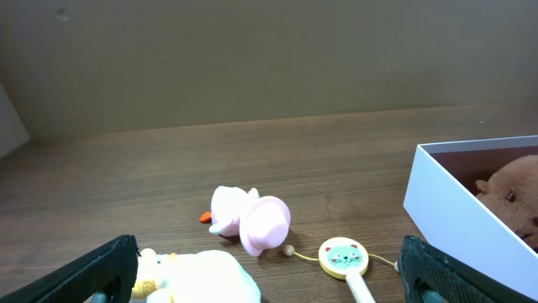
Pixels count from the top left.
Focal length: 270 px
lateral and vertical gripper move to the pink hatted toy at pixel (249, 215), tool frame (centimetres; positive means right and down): (-2.1, 10.9)
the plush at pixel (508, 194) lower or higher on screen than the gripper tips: higher
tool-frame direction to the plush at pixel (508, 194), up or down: down
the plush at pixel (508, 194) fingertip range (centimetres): 29.7
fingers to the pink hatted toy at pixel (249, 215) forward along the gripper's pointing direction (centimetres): 15.2
